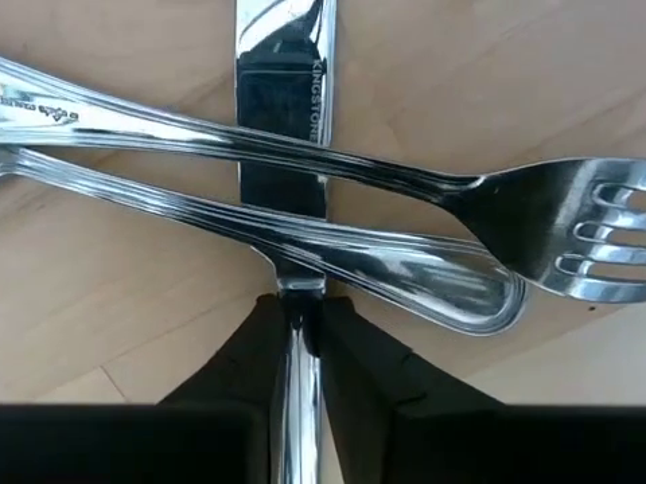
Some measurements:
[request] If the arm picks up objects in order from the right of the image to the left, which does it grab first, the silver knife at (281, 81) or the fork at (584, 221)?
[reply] the fork
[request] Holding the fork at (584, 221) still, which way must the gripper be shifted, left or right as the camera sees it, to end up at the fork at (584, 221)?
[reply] right
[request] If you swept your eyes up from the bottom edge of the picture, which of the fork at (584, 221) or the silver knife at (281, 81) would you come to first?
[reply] the fork
